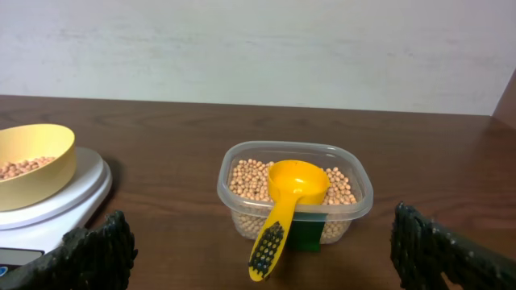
In this image, how far are the gripper's fingertips from the bowl at (31, 142)?
36.7 cm

Give the horizontal offset in the image from the fingertips to the scale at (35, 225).
left: 23.0 cm

tcp to the scale along the approach axis, how far
13.7 cm

To center the gripper on the yellow scoop, go left or right?
right

Would the hand remain short of the yellow scoop following a 10 cm forward move along its axis? Return a boolean.
true

